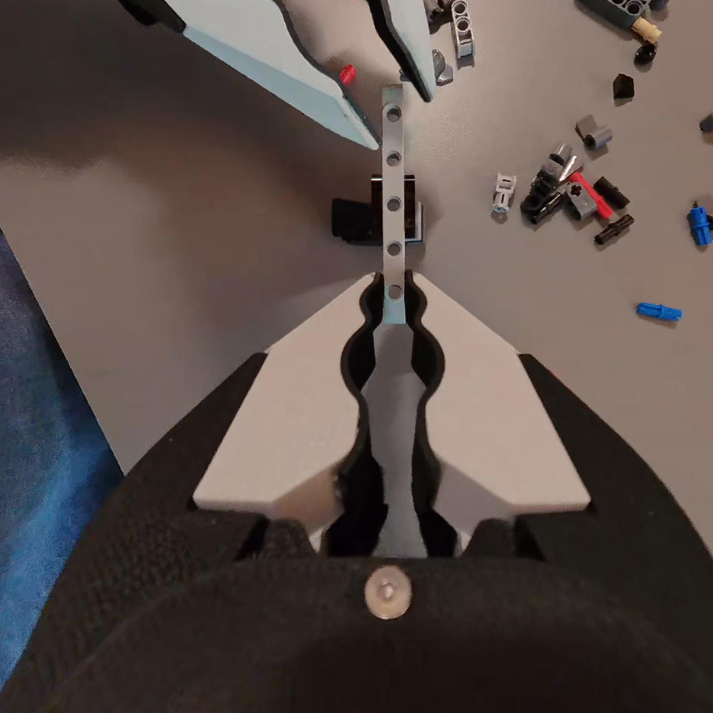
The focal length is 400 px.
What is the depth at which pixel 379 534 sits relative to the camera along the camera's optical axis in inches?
7.14

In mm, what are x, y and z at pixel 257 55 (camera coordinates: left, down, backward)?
(27, -86, -109)

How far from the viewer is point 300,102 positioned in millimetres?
123

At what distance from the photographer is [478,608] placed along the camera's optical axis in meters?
0.050

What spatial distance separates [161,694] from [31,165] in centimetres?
24.5

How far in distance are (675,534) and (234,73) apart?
231 millimetres

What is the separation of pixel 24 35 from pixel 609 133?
11.24 inches

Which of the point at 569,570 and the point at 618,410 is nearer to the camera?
the point at 569,570

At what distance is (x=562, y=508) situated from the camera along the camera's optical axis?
6.3 cm

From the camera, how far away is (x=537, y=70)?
16.0cm

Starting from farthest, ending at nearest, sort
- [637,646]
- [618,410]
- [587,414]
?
[618,410] → [587,414] → [637,646]

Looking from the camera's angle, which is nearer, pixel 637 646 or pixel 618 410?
pixel 637 646

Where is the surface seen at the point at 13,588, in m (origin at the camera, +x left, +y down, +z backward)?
(0.150, 0.101, -0.208)

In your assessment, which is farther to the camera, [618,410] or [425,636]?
[618,410]

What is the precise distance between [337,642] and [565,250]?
0.546ft

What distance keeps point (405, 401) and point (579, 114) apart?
0.488 ft

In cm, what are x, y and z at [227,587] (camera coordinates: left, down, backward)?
(1.5, 2.8, -5.5)

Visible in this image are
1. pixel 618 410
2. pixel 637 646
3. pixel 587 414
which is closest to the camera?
pixel 637 646

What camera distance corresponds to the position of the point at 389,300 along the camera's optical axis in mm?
145

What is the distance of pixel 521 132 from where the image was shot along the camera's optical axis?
0.535 ft

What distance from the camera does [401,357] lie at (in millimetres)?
177

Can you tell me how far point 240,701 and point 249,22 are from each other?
0.140m

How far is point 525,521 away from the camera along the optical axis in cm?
6.2
